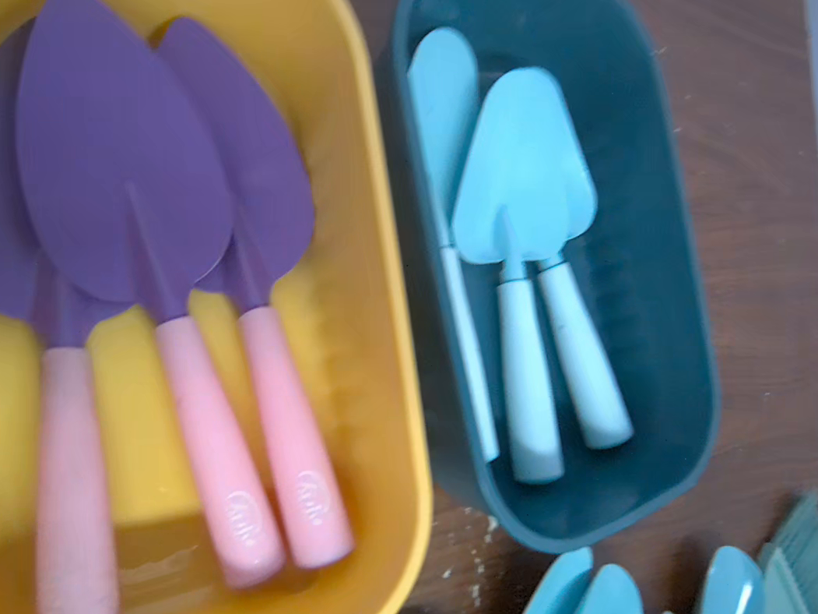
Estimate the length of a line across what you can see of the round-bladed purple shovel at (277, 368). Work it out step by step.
True size ≈ 20.0 cm
Opposite edges: (219, 39), (313, 567)
Size in the image = √((313 − 219)² + (567 − 39)²) = 536 px
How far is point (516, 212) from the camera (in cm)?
28.6
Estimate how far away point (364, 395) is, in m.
0.22
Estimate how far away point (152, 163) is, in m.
0.20
